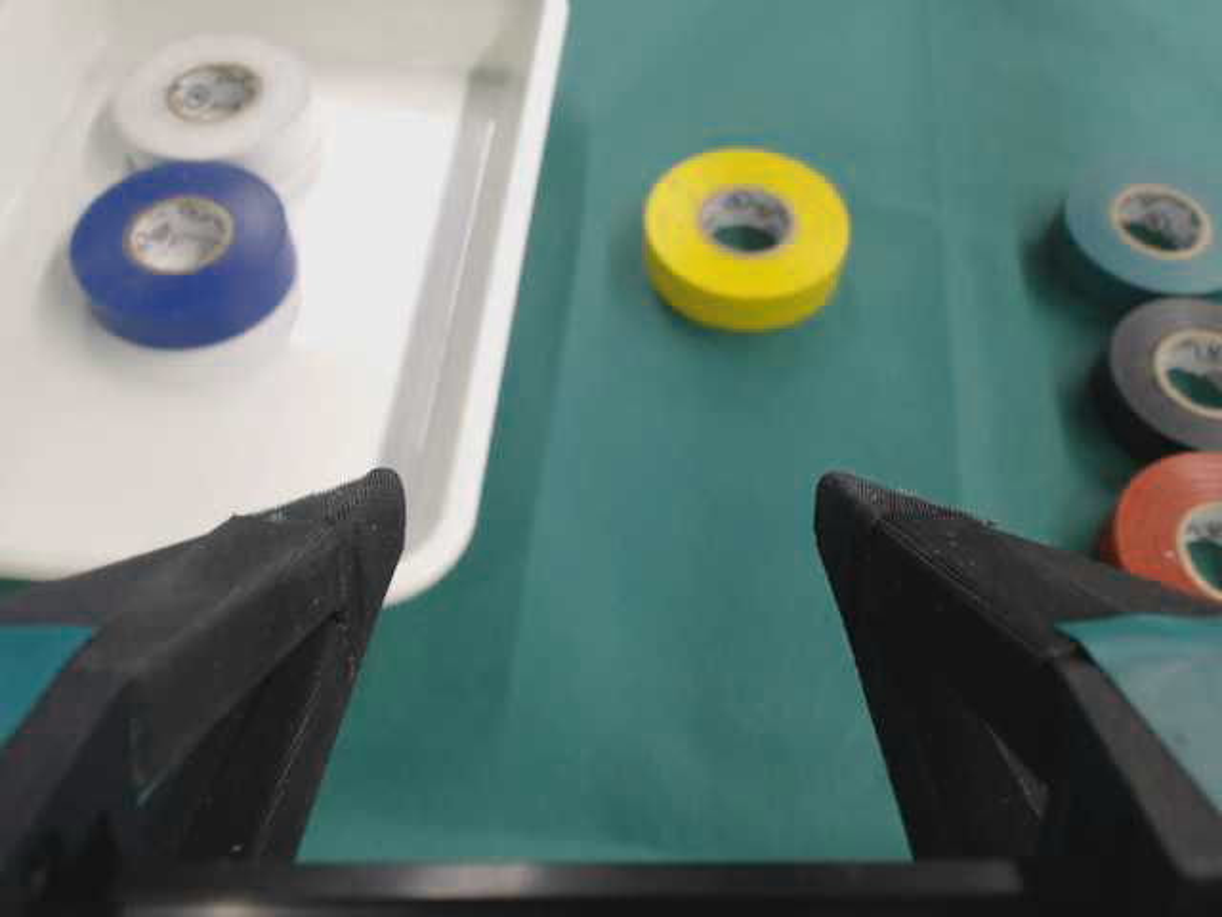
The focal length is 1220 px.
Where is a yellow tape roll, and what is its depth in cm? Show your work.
Location: (749, 230)
Edges: (646, 240), (848, 240)
Apparent span = 848 - 646 = 202 px
Real span: about 7.4 cm
Depth = focal length * real span / apparent span = 1220 * 7.4 / 202 = 44.7 cm
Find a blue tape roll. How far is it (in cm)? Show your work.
Location: (184, 256)
Edges: (84, 286), (287, 223)
Apparent span = sqrt((287 - 84)^2 + (286 - 223)^2) = 213 px
Real span: about 7.2 cm
Depth = focal length * real span / apparent span = 1220 * 7.2 / 213 = 41.2 cm
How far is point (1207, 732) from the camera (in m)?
0.087
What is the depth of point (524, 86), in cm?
45.6
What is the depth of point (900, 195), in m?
0.481
